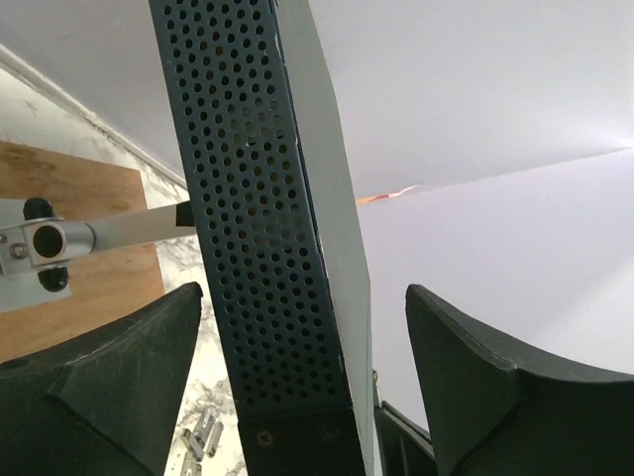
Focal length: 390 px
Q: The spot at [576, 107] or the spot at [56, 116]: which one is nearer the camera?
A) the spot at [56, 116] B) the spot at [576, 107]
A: A) the spot at [56, 116]
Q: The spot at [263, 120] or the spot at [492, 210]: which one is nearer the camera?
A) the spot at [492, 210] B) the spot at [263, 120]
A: B) the spot at [263, 120]
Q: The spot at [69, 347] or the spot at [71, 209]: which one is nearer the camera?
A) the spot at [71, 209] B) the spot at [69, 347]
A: B) the spot at [69, 347]
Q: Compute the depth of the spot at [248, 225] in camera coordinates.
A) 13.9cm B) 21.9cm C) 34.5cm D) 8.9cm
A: A) 13.9cm
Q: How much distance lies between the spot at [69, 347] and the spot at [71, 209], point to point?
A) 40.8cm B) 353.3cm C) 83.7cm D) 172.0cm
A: A) 40.8cm
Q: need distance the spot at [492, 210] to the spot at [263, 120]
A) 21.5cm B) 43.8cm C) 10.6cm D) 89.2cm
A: D) 89.2cm
